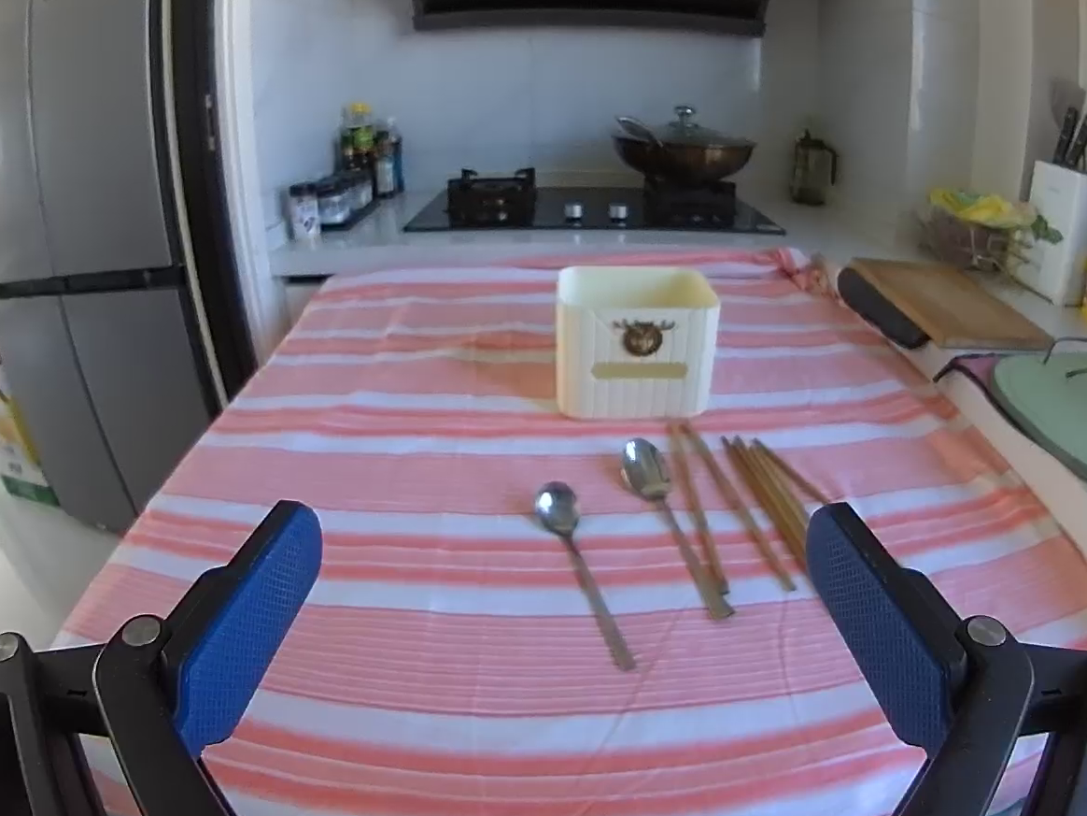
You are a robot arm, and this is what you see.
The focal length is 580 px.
Farther one, the fridge or the polished steel spoon near (x=642, y=467)?
Options: the polished steel spoon | the fridge

the fridge

How far apart, point to point, are the polished steel spoon near (x=642, y=467) and the cream utensil box near (x=637, y=333)?
Options: 13.0 centimeters | 112.1 centimeters | 26.6 centimeters | 54.6 centimeters

13.0 centimeters

Wider than 10 centimeters? I mean the cream utensil box near (x=637, y=333).
Options: Yes | No

Yes

